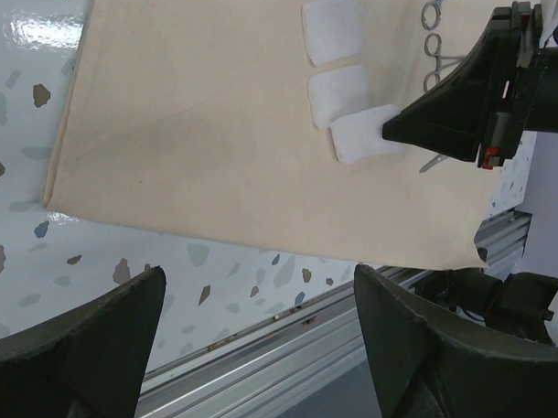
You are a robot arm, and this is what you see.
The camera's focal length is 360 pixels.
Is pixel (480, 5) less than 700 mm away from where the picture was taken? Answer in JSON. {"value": true}
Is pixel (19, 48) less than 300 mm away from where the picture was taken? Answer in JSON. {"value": true}
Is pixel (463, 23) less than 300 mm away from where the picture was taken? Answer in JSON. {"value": false}
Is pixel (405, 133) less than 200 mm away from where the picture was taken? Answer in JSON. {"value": false}
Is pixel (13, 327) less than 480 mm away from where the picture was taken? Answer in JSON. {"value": true}
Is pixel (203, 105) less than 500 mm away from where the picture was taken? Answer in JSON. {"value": true}
